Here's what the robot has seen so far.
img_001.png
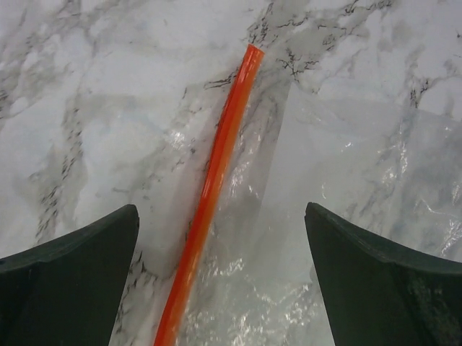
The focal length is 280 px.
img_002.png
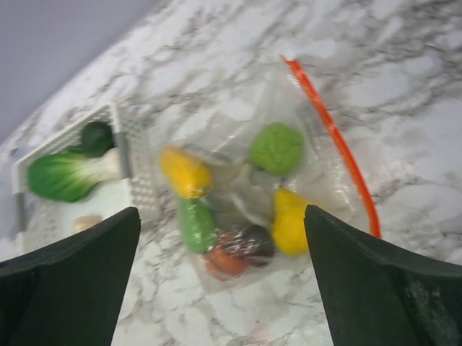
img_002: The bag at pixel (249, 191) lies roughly 21.7 cm from the fingertips.
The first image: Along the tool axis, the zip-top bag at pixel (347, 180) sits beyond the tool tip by 6.7 cm.
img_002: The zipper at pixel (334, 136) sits 27.5 cm from the gripper's fingertips.
